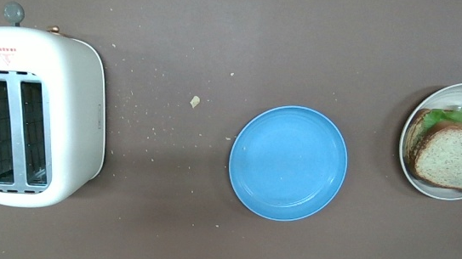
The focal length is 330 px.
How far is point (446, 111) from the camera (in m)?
0.530
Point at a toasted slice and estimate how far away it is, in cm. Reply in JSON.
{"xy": [439, 162], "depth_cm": 52.7}
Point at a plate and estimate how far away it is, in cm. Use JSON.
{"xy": [288, 160], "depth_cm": 56.9}
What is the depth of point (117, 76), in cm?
54.0
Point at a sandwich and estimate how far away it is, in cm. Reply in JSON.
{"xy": [436, 137], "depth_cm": 50.6}
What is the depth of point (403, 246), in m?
0.611
